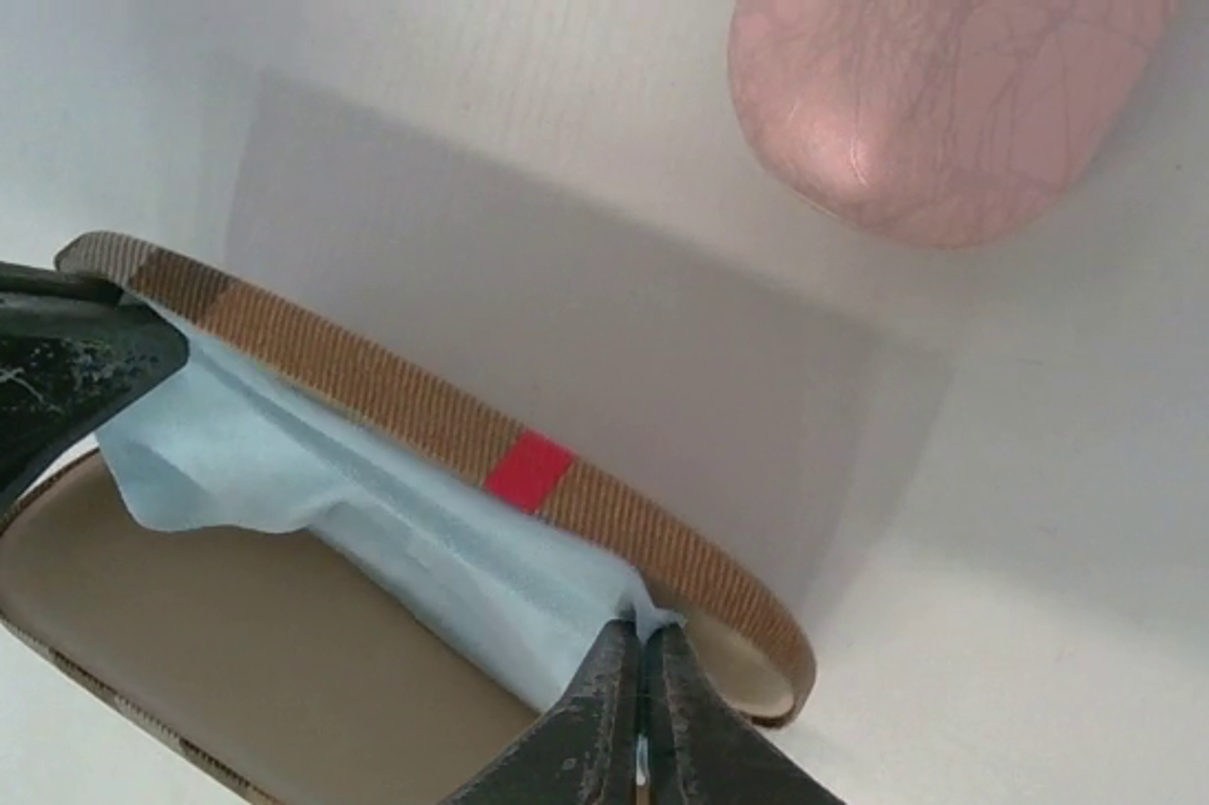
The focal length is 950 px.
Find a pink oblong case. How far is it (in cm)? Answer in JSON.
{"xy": [944, 100], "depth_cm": 14.0}
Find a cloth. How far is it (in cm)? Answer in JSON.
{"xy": [374, 511], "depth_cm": 17.9}
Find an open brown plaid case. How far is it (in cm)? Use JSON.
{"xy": [264, 651], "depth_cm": 18.9}
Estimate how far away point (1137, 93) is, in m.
0.16
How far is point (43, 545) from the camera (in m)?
0.18
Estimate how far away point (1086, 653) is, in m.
0.17
